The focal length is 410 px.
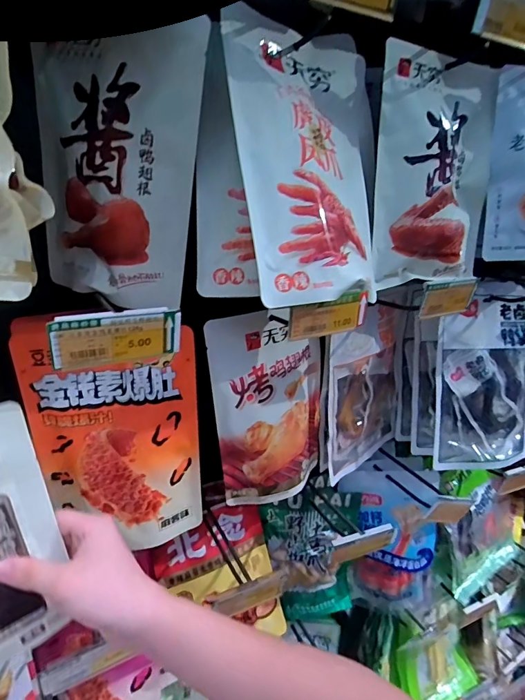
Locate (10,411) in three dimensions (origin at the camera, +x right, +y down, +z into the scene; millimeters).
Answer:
(-196, 48, 318)

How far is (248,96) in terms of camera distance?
1.108ft

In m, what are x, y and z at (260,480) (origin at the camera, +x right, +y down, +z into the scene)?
(-0.003, 0.165, 0.516)

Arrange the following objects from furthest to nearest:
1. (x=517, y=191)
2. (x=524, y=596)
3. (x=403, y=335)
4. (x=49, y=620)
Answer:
1. (x=524, y=596)
2. (x=403, y=335)
3. (x=517, y=191)
4. (x=49, y=620)

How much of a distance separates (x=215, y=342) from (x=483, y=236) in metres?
0.378

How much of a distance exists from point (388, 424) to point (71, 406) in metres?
0.503

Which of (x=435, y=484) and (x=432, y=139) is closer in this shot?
(x=432, y=139)

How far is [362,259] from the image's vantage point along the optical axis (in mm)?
416

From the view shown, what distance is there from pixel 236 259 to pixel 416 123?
0.260m

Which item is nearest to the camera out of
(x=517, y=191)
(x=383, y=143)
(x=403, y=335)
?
(x=383, y=143)

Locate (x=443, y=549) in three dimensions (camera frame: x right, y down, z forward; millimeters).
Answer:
(329, 364, 746)

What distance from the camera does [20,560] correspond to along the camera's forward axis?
31.5cm

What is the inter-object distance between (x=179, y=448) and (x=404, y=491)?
41.2cm

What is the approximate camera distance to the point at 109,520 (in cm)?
34.5

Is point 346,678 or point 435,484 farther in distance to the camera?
point 435,484

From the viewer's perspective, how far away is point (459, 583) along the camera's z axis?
73.2cm

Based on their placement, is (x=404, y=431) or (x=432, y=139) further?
(x=404, y=431)

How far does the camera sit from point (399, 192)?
1.499 ft

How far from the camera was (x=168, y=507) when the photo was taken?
45.8 cm

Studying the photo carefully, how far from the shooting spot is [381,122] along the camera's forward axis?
0.440 meters

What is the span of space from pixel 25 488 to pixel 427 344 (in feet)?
1.795

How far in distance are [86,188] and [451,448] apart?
1.924 ft

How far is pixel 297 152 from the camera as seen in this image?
35.4cm
